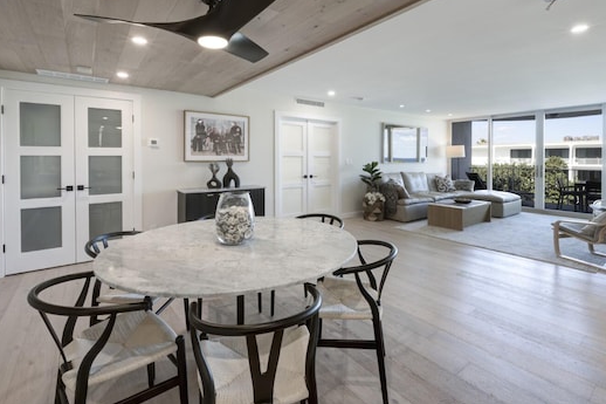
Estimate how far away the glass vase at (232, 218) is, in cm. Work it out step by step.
Opposite edges: (234, 190), (234, 245)
True size ≈ 31.3 cm
Apparent size = 245 - 190 = 55 px
Focal length ≈ 300 px
Distance = focal length · true size / apparent size = 300 · 31.3 / 55 = 170.7 cm
